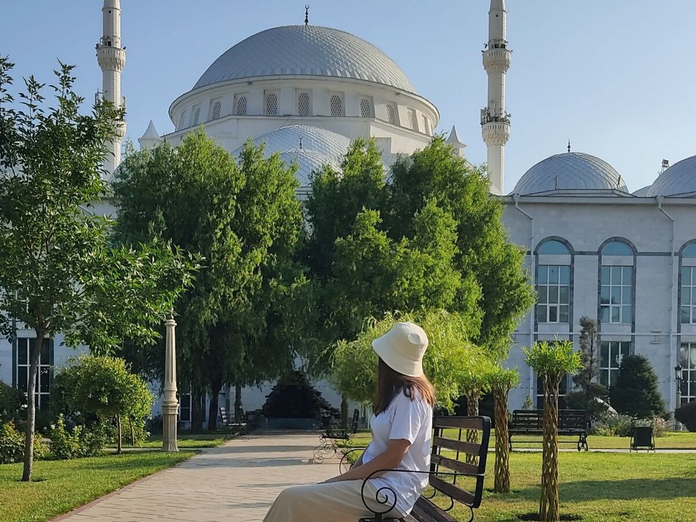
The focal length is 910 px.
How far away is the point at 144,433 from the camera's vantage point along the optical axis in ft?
69.2

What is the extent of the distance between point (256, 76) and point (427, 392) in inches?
1751

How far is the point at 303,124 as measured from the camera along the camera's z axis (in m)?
46.6

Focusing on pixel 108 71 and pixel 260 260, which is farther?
pixel 108 71

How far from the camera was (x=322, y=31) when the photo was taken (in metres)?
54.4

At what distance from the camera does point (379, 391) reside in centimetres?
544

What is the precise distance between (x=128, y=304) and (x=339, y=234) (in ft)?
51.8

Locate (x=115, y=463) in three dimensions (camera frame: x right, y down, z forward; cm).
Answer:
(-389, 339, 1518)

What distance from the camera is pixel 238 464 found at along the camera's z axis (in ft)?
48.6

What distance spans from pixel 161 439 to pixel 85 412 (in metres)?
4.62

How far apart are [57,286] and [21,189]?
1.35m

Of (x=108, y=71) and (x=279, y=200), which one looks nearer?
(x=279, y=200)

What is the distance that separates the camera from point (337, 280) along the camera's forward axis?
25.2 metres

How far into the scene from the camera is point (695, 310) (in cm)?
3984

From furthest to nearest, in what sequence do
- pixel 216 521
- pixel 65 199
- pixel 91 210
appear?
pixel 91 210, pixel 65 199, pixel 216 521

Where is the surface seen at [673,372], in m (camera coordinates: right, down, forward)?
(14.10, 4.81, 39.25)

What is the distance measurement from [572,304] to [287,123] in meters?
17.3

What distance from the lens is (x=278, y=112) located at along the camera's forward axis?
48.1 meters

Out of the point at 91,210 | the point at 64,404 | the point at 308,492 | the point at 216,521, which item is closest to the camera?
the point at 308,492

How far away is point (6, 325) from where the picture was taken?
41.7 ft

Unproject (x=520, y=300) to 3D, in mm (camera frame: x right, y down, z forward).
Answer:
(5447, 1254, 28609)

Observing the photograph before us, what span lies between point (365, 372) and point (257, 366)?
418 inches

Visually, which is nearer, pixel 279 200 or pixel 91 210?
pixel 279 200
